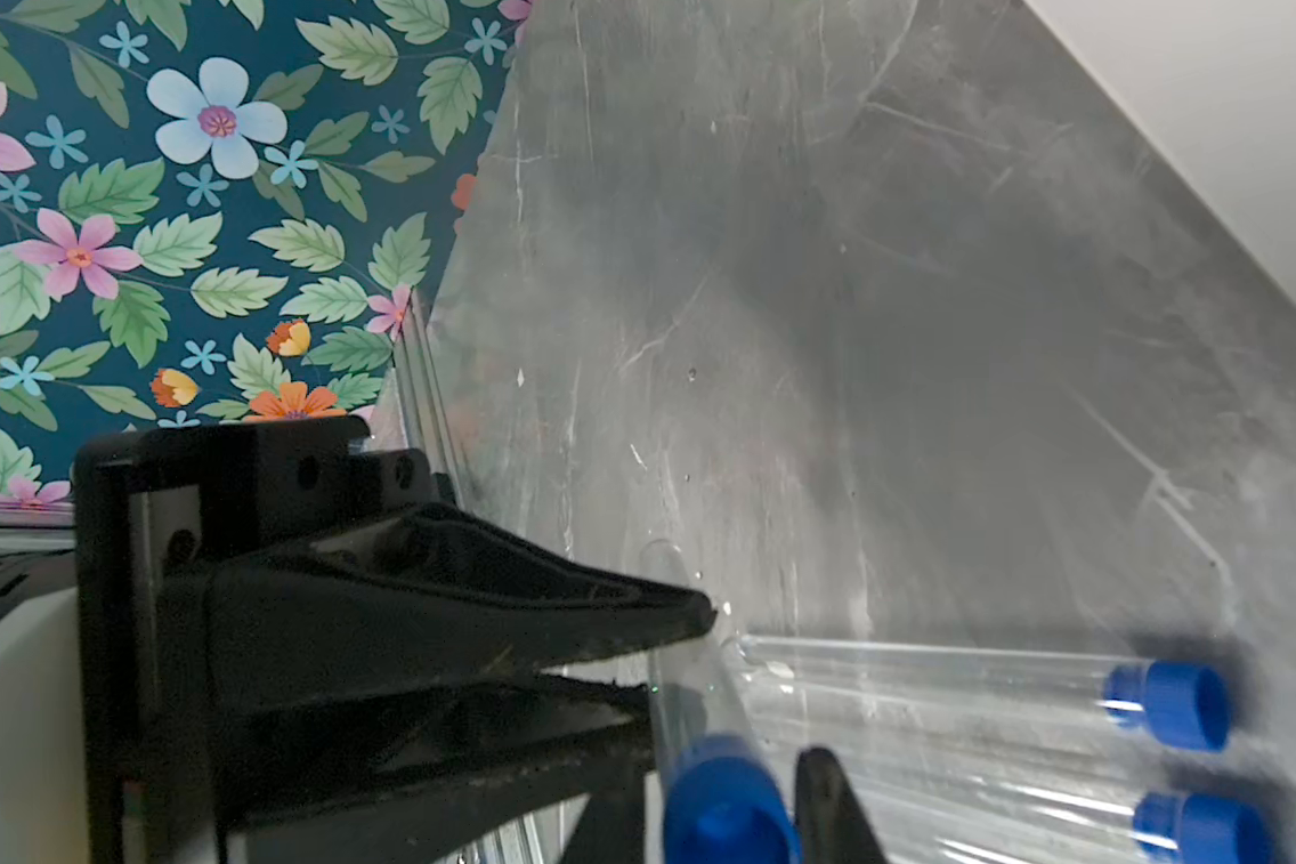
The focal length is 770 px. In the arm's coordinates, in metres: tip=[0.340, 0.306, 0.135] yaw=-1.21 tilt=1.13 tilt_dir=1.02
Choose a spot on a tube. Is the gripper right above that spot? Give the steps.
Tube: at (1098, 694)
Where the gripper would land: (1137, 734)
Offset right in the image ≈ -0.011 m
Offset up in the image ≈ 0.006 m
Image right, in the arm's axes = (cos(yaw), sin(yaw)) = (cos(-1.21), sin(-1.21)) = (0.353, -0.936)
Image up, in the arm's axes = (-sin(yaw), cos(yaw)) = (0.936, 0.353)
Move = offset right × image right + offset up × image up = -0.011 × (0.353, -0.936) + 0.006 × (0.936, 0.353) = (0.002, 0.012) m
Goal = tip + move = (0.340, 0.306) + (0.002, 0.012) = (0.342, 0.318) m
Length of the move = √(0.002² + 0.012²) = 0.012 m
Lined up (within 0.02 m)? 0.012 < 0.02, so yes
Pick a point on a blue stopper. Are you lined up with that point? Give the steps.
Blue stopper: at (1197, 832)
Where the gripper would land: (1137, 734)
Offset right in the image ≈ 0.011 m
Offset up in the image ≈ -0.015 m
Image right, in the arm's axes = (cos(yaw), sin(yaw)) = (cos(-1.21), sin(-1.21)) = (0.353, -0.936)
Image up, in the arm's axes = (-sin(yaw), cos(yaw)) = (0.936, 0.353)
Move = offset right × image right + offset up × image up = 0.011 × (0.353, -0.936) + (-0.015) × (0.936, 0.353) = (-0.010, -0.016) m
Goal = tip + move = (0.340, 0.306) + (-0.010, -0.016) = (0.330, 0.290) m
Length of the move = √((-0.010)² + (-0.016)²) = 0.019 m
Lined up (within 0.02 m)? 0.019 < 0.02, so yes
